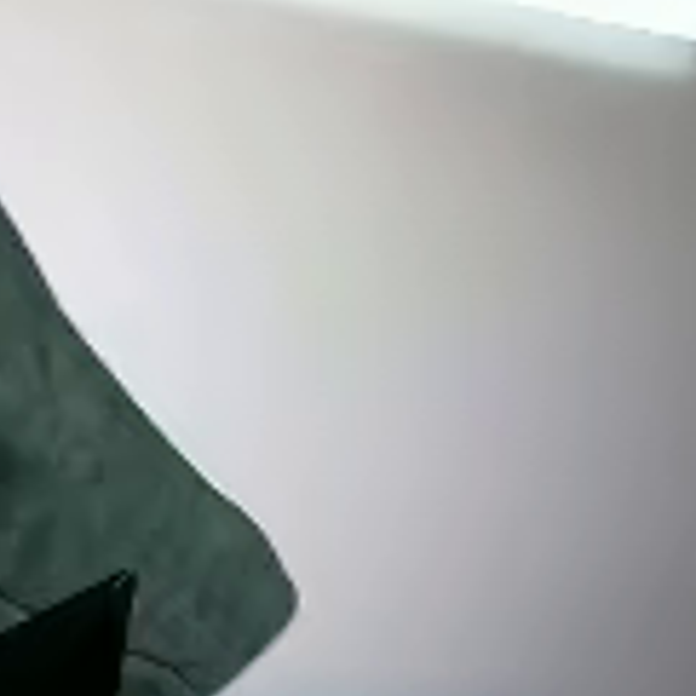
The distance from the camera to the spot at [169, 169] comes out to 0.255 m.
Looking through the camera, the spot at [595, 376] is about 0.279 m away.
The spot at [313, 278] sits 0.262 m from the camera.
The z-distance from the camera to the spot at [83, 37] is 0.251 m.
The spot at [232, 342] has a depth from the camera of 0.258 m.
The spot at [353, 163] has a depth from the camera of 0.265 m.
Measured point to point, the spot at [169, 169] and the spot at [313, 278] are 0.033 m apart.
